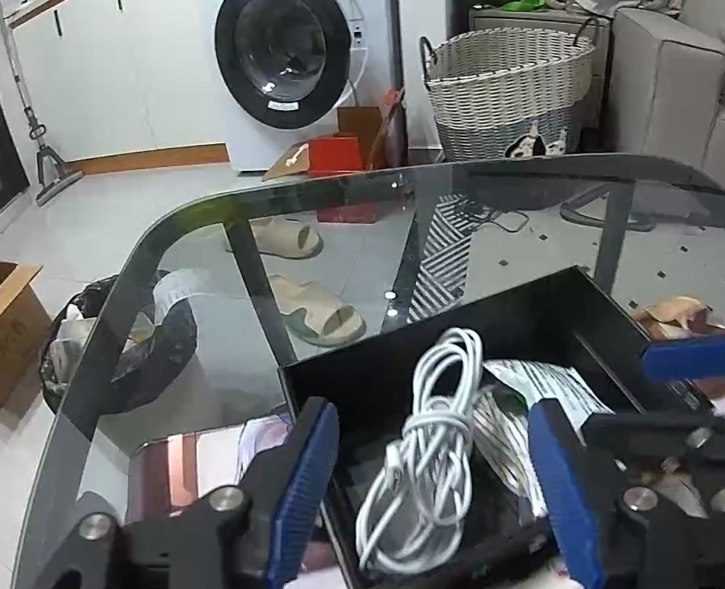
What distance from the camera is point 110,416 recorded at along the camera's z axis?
345mm

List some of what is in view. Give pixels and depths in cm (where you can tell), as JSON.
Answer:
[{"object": "white printed packet", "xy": [542, 383], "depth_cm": 23.2}, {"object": "black open box", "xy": [375, 383], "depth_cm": 24.5}, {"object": "coiled white cable", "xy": [428, 459]}]

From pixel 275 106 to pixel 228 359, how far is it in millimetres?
1086

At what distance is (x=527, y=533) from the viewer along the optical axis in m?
0.154

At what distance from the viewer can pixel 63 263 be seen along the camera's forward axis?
1.365 meters

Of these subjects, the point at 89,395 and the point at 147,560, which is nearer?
the point at 147,560

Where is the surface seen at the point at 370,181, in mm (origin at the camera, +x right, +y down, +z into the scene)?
(8, -128, 521)

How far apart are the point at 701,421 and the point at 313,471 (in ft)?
0.353

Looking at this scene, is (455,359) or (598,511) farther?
(455,359)

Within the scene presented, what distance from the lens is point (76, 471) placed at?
0.981 ft

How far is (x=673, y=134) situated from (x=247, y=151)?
4.212ft

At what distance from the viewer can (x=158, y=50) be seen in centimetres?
140.9

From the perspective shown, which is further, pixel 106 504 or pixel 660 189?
pixel 660 189

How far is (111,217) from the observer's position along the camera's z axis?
153.4 centimetres

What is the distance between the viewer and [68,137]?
5.806ft

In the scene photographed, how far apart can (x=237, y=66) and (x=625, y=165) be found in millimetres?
1180

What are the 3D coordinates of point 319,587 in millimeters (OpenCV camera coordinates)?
(-27, 149, 205)

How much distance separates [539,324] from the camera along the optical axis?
258 mm
